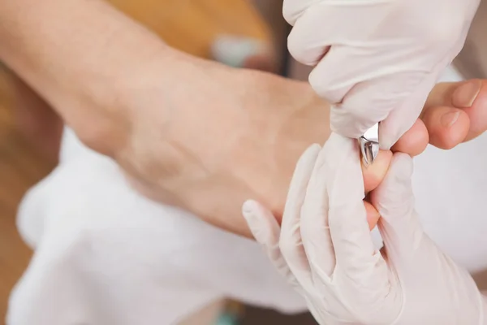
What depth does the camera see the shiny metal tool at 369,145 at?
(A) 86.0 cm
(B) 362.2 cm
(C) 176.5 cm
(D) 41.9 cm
(D) 41.9 cm
